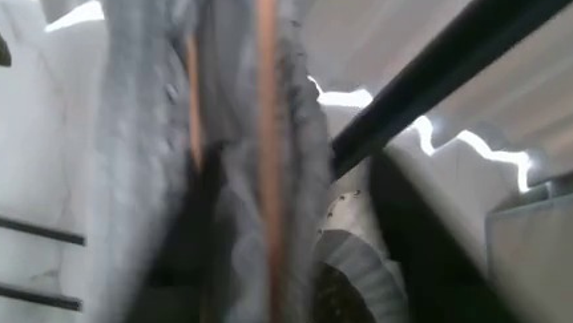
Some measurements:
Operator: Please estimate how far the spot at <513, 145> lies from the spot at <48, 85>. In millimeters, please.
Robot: I get 1445 millimeters.
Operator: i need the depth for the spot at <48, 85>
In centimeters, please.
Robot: Estimated at 110.3 centimeters.
